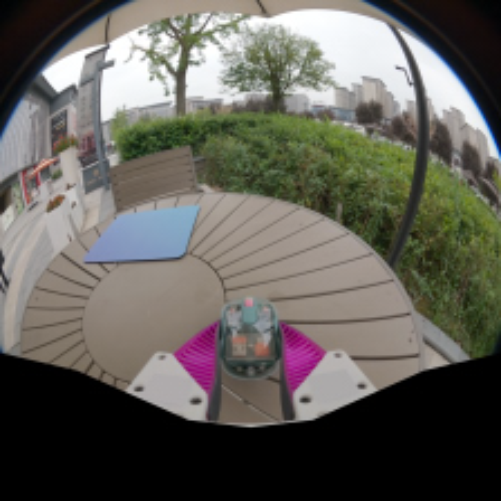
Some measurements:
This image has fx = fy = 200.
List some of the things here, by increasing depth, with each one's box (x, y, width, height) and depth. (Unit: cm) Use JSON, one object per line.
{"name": "blue rectangular mat", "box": [85, 206, 114, 58], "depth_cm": 38.2}
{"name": "brown wooden chair", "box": [110, 145, 91, 67], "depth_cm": 86.7}

